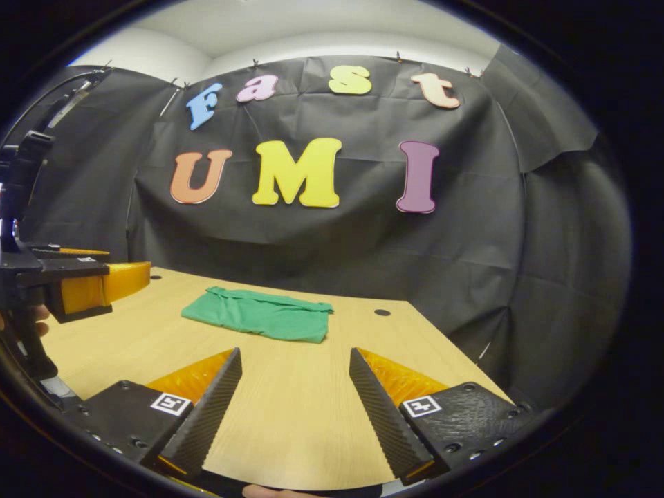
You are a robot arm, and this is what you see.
In this image, the depth of the shirt at (259, 314) is roughly 570 millimetres.
Judging by eye, the point at (328, 115) is 785 millimetres from the camera.
From the viewpoint of this photo, the point at (193, 297) is 608 millimetres away.
From where the picture was taken, the point at (182, 121) is about 859 millimetres away.
The point at (465, 171) appears at a camera distance of 703 millimetres.
The point at (465, 171) lies at a distance from the shirt at (259, 314) of about 923 millimetres.
